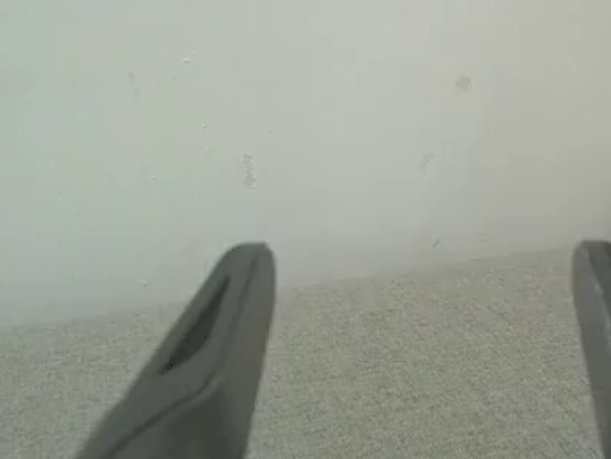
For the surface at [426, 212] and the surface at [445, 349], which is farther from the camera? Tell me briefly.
I think the surface at [426, 212].

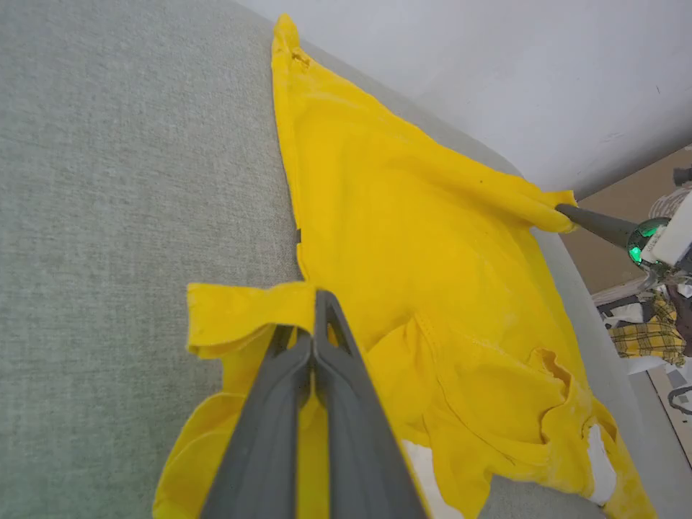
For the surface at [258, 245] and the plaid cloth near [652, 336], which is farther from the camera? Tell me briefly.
I think the plaid cloth near [652, 336].

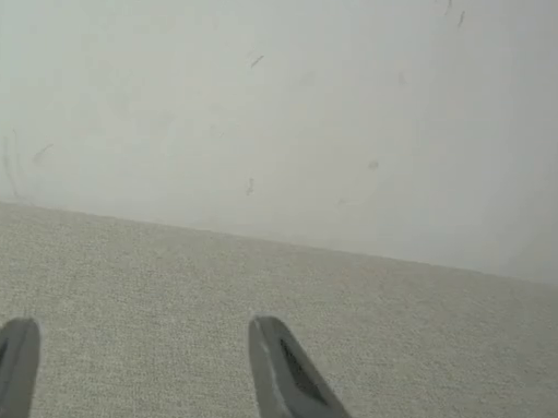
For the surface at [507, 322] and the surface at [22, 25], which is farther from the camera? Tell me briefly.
I think the surface at [22, 25].

